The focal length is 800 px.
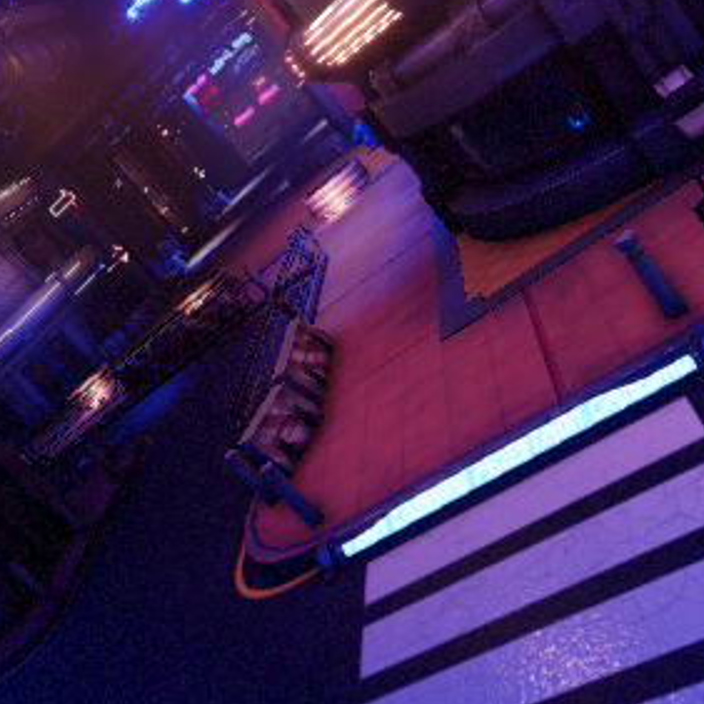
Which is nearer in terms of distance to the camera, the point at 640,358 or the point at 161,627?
the point at 640,358

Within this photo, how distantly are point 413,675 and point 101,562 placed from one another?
33.2ft

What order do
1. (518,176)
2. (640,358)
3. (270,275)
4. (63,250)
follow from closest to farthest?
(640,358) < (518,176) < (270,275) < (63,250)

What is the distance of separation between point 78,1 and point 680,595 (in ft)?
121

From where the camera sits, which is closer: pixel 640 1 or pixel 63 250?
pixel 640 1

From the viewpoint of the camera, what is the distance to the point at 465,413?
10.3 meters

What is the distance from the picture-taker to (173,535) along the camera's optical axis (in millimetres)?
14178

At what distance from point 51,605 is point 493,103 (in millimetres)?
12153

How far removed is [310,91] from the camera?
121 feet

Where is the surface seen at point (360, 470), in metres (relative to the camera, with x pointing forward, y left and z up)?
(10.94, -0.04, -1.64)

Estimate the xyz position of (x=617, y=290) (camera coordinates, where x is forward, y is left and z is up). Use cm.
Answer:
(1032, -307, 68)

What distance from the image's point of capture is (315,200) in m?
26.9

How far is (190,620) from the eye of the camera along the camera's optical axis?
11107mm

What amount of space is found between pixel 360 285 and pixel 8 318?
71.9 ft

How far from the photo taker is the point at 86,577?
15.5 m

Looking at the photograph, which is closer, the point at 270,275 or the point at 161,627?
the point at 161,627

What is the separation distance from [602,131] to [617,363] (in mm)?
4758

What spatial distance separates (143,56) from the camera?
127 feet

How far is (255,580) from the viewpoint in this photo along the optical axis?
10.8 meters

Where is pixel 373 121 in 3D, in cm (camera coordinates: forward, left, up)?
(1521, -24, 417)

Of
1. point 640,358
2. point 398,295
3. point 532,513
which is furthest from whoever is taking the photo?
point 398,295

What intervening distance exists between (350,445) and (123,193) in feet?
128

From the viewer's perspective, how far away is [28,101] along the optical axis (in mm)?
37102
